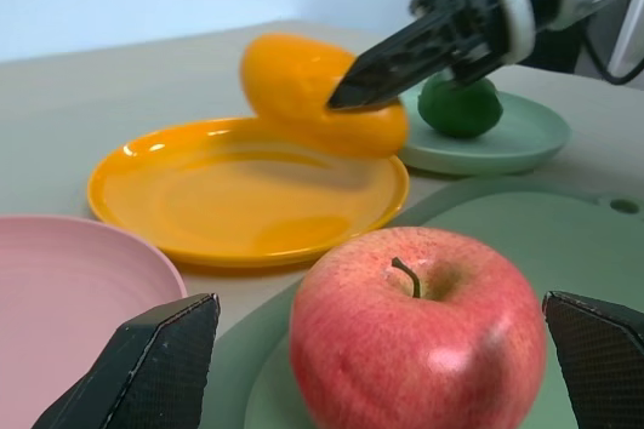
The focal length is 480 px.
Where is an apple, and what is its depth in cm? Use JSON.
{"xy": [419, 347], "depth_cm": 11.7}
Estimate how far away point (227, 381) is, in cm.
18.0
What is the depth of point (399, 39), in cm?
24.2
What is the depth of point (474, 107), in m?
0.367
